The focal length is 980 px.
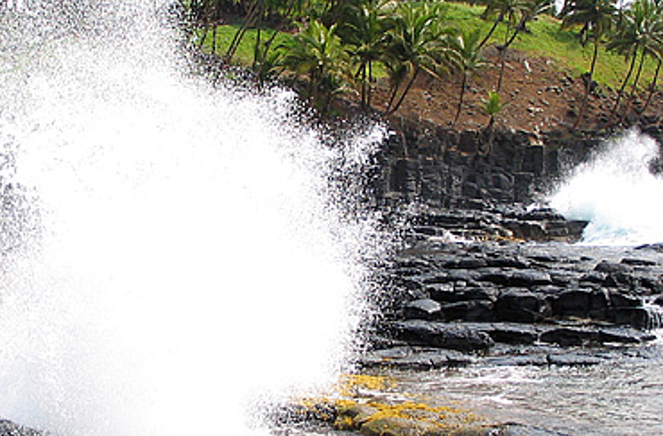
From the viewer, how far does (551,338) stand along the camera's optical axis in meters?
14.8

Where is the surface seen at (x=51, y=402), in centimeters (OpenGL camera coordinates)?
(-221, -145, -760)

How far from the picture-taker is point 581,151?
49.9m

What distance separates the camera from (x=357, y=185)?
142 ft

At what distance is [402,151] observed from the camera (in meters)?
45.0

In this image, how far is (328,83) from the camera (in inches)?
1628

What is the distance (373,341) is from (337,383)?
116 inches

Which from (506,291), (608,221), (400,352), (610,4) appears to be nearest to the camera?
(400,352)

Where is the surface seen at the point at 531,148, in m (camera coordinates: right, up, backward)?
(9.60, 3.40, -47.79)

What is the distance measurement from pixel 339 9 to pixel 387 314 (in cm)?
3312

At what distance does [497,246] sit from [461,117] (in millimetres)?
23832

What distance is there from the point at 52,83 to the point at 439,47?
32.1m

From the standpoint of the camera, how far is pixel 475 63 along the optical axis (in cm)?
4781

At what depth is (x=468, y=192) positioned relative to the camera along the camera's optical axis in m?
45.3

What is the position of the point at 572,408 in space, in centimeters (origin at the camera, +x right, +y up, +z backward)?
(245, -193, -1024)

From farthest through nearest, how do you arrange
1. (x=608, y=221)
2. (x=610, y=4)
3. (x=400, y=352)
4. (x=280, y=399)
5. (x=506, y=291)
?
(x=610, y=4)
(x=608, y=221)
(x=506, y=291)
(x=400, y=352)
(x=280, y=399)

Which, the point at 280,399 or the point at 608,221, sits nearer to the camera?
the point at 280,399

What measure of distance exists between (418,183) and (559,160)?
9.29 m

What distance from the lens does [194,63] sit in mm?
39791

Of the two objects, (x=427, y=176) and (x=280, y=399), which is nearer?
(x=280, y=399)

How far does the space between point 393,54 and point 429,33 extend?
194 centimetres

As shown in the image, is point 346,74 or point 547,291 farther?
point 346,74

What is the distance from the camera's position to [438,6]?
53.6 meters
